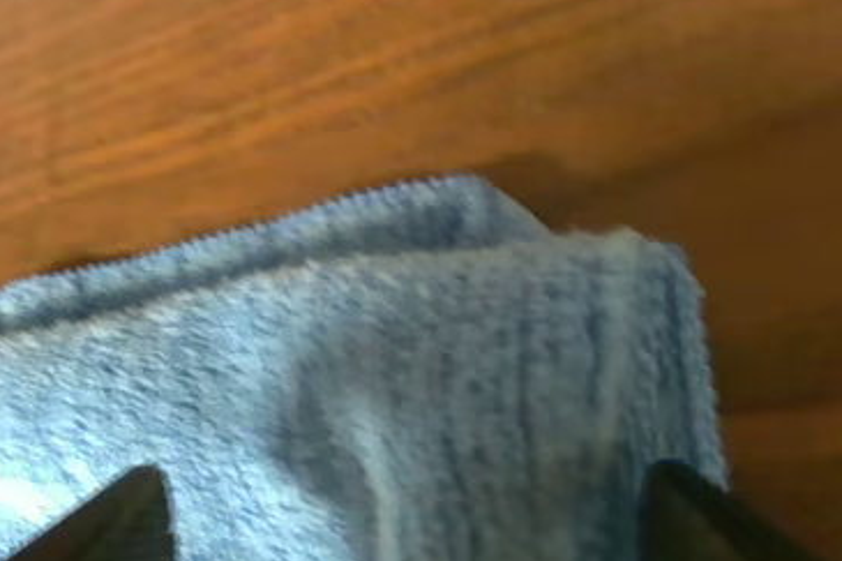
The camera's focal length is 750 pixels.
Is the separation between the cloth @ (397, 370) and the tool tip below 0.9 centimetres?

No

